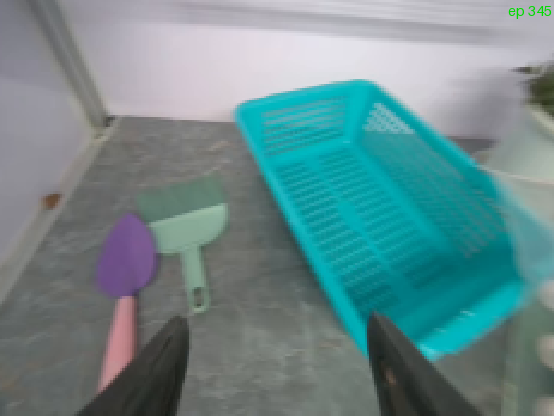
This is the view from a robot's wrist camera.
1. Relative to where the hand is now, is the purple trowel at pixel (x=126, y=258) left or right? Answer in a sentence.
For alignment with the purple trowel at pixel (x=126, y=258), the direction of travel is left.
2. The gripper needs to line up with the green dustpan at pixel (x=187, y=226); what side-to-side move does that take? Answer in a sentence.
Lining my fingers up with the green dustpan at pixel (x=187, y=226) takes a sideways move of 121 mm left.
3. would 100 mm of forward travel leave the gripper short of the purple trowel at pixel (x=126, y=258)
yes
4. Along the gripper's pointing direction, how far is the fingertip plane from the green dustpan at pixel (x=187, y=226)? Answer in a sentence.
Along where the gripper points, the separation between its tips and the green dustpan at pixel (x=187, y=226) is 238 mm.
